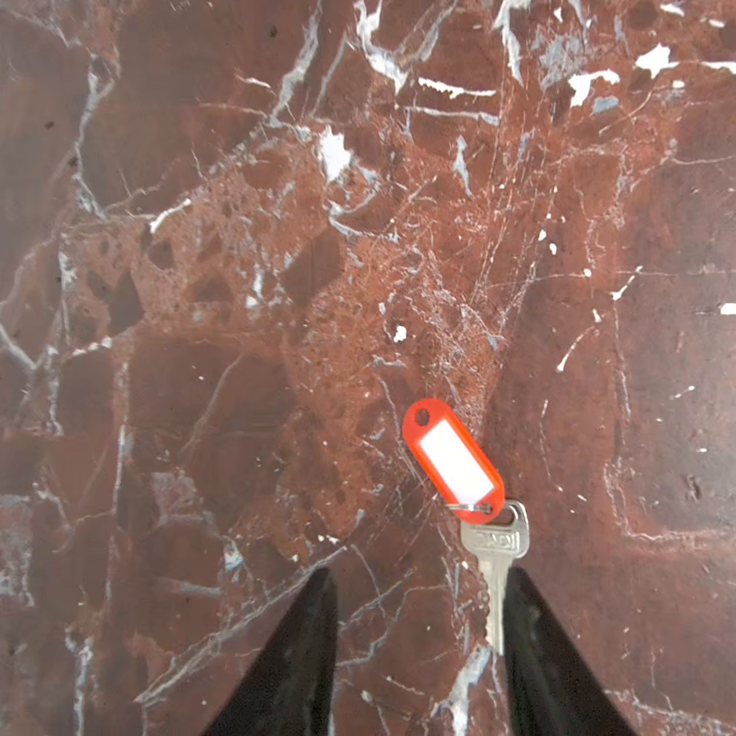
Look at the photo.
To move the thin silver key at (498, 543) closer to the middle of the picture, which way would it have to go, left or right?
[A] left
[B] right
A
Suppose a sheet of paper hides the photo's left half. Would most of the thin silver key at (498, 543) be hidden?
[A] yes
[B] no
B
